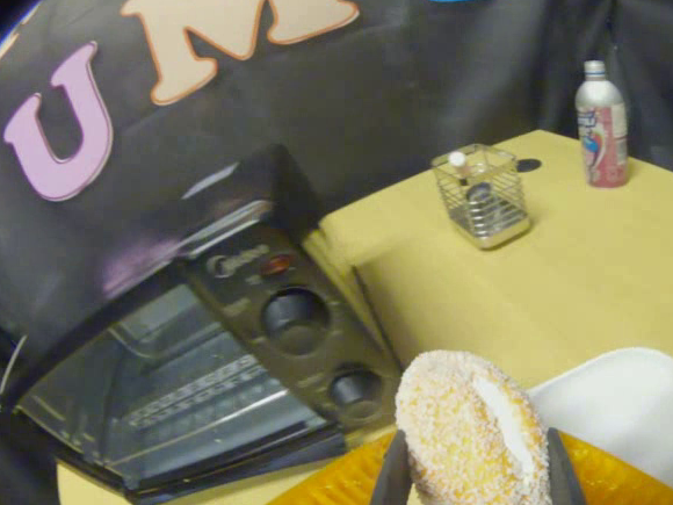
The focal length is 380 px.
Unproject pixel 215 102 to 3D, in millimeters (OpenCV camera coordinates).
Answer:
(-234, -288, 589)

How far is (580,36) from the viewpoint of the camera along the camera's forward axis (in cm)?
59.5

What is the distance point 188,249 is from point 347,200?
55.6cm

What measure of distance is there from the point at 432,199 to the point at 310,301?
0.44 meters

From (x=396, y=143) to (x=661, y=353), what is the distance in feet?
1.97

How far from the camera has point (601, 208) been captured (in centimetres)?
39.3

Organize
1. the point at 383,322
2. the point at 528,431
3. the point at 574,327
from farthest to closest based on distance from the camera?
the point at 383,322 → the point at 574,327 → the point at 528,431

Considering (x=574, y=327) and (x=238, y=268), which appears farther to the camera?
(x=574, y=327)

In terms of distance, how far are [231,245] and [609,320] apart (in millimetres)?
294

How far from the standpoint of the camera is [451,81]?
2.085ft

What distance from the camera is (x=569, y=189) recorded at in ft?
1.51

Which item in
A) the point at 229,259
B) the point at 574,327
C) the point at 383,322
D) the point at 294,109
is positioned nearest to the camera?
the point at 229,259

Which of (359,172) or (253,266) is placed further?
(359,172)

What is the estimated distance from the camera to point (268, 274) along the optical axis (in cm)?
18.3

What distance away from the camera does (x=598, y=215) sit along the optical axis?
382 millimetres

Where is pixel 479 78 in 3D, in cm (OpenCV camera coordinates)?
(24.1, -39.8, 63.5)

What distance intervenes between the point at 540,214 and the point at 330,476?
0.45 metres

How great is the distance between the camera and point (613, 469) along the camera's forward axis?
7.2cm

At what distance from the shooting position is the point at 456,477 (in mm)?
101

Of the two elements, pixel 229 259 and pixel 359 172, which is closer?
pixel 229 259

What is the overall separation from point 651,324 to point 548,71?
26.97 inches

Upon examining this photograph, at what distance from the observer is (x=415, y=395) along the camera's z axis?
5.34 inches

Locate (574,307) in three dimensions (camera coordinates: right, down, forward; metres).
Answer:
(0.208, 0.054, 0.284)
